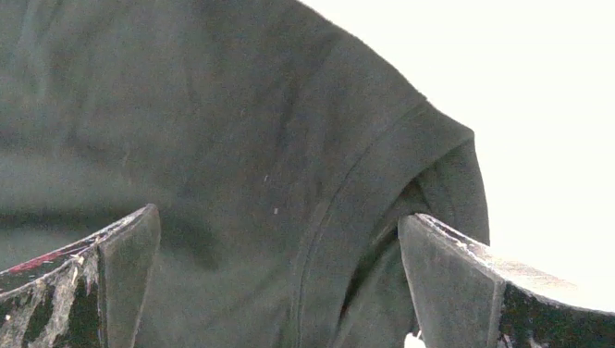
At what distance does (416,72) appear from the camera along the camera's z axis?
146 millimetres

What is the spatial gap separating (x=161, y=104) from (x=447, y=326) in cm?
14.3

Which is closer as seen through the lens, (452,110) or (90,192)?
(452,110)

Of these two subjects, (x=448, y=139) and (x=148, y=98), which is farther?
(x=148, y=98)

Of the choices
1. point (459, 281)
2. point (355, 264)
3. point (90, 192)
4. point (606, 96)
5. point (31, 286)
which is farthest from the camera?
point (90, 192)

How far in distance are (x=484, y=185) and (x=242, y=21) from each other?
11.6cm

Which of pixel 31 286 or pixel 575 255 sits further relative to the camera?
pixel 575 255

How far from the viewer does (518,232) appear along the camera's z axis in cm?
15.3

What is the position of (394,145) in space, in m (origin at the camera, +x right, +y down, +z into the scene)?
(0.033, -0.011, 0.154)

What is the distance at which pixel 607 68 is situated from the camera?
135 millimetres

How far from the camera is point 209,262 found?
18.9cm

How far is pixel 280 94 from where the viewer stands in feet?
0.553

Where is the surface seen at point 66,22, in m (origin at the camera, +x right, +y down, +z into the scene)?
(-0.108, -0.068, 0.170)

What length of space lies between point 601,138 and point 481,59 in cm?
4.9

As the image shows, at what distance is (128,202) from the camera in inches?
7.41

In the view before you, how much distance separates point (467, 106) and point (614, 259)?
77 mm

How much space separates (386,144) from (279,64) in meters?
0.055

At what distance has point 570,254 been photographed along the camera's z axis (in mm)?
152

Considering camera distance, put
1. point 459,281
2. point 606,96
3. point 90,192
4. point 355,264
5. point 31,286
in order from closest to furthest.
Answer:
point 31,286 → point 459,281 → point 606,96 → point 355,264 → point 90,192

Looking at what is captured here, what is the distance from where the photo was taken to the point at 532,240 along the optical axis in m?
0.153

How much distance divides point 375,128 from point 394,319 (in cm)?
8.1

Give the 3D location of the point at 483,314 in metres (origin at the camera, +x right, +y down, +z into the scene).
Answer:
(0.038, 0.030, 0.089)

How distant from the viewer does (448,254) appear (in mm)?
106
